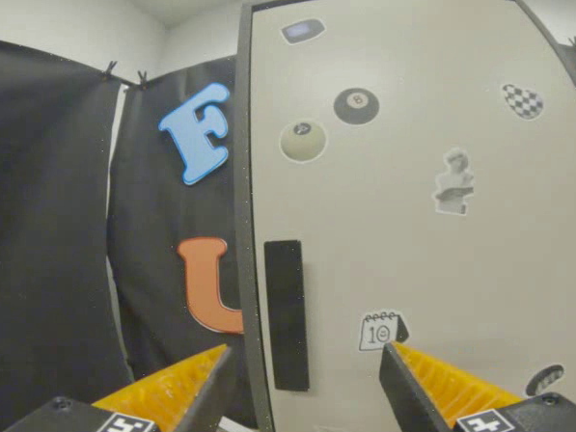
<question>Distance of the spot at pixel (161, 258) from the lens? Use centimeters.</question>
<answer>103.4 cm</answer>
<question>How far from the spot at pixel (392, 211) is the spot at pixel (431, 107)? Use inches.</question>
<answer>5.1 in</answer>
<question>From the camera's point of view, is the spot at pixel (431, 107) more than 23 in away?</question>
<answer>No</answer>
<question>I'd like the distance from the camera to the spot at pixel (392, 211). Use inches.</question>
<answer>10.5 in</answer>
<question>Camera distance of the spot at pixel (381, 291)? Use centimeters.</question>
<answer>25.8 cm</answer>
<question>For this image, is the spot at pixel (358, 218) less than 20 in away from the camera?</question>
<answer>Yes</answer>
